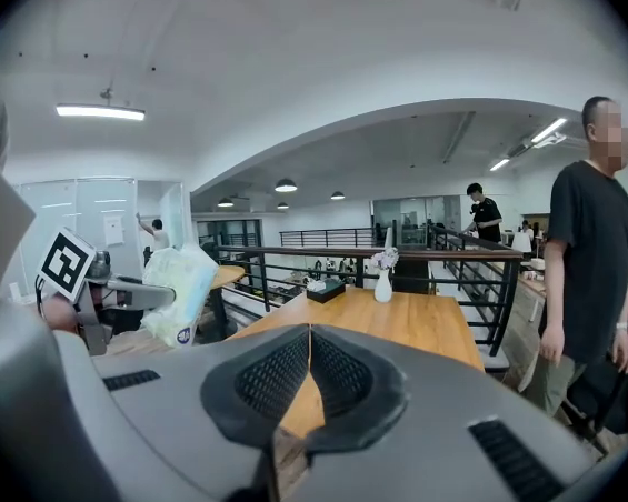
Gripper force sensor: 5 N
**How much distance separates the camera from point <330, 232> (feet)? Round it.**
26

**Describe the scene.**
A gripper is held near a wooden table with a white vase of flowers and a dark box on it, beside a black railing. A person in a dark T-shirt stands on the right, and other people are in the background. The room has white walls and ceiling lights.

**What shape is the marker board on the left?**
The black-and-white marker board is square.

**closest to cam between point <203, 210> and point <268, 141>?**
point <268, 141>

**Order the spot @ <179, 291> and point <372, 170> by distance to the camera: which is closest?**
spot @ <179, 291>

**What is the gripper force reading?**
5 N

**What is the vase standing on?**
A wooden table

